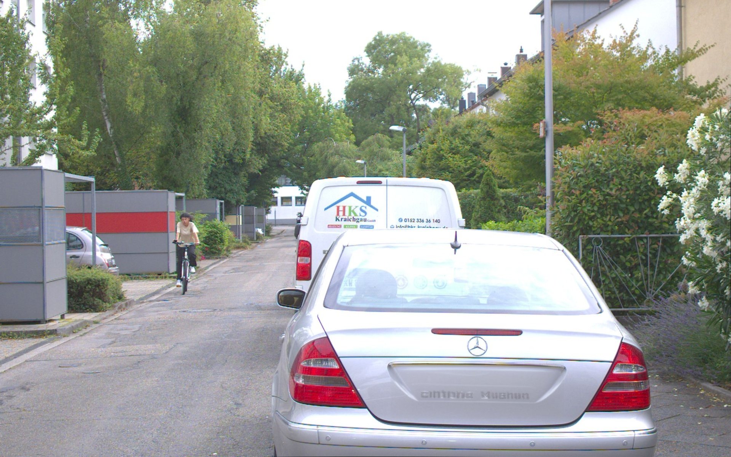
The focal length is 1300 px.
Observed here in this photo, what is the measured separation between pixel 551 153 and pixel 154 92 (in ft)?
99.2

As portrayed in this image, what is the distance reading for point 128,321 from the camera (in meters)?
20.2

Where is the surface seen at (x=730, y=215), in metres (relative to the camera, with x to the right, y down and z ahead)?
(2.52, -0.06, 8.93)

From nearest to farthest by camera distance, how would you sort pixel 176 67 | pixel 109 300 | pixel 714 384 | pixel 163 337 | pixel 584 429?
pixel 584 429 < pixel 714 384 < pixel 163 337 < pixel 109 300 < pixel 176 67

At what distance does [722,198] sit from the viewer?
9.43 m

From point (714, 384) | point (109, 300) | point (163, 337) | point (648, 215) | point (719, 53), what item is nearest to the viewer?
point (714, 384)

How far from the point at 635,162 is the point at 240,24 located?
34337mm

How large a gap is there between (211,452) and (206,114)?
43.3 meters

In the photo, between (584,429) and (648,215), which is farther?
(648,215)

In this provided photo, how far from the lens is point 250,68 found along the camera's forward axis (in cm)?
5379

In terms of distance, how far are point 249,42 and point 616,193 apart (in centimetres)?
3655

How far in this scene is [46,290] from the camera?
18921mm

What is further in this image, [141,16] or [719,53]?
[141,16]

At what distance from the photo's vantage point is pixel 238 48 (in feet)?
158

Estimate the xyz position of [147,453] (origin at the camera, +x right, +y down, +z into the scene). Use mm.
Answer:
(-1399, 1479, 8482)

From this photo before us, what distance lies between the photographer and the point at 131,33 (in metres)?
47.4

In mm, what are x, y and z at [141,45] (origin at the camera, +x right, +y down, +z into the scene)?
(-8118, -6485, 47821)

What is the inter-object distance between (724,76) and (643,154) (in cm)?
787

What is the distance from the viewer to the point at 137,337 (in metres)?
17.2

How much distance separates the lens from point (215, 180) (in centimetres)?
5411

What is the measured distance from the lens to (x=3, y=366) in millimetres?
14158

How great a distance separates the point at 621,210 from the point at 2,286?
9135 mm

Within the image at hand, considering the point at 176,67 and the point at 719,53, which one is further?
the point at 176,67
